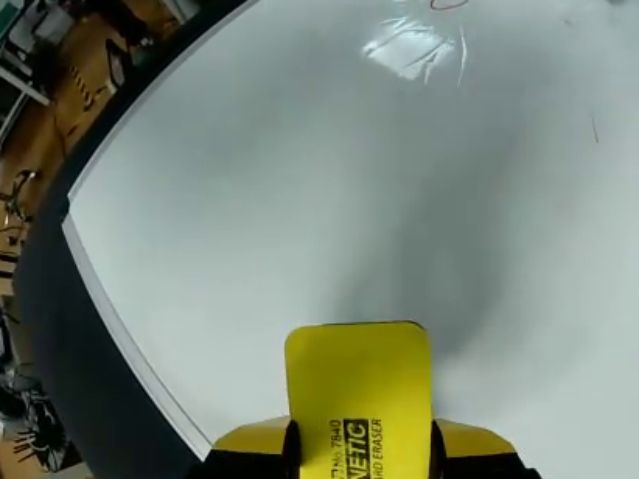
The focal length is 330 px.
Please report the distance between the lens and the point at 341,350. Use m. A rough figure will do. The depth is 0.10 m.
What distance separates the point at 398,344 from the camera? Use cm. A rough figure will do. Roughly 9 cm from the viewpoint.
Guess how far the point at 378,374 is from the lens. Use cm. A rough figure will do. About 9 cm.
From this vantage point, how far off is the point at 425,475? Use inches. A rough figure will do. About 3 in.
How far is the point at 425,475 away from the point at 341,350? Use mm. About 48 mm, straight-line.
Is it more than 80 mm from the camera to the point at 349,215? Yes.
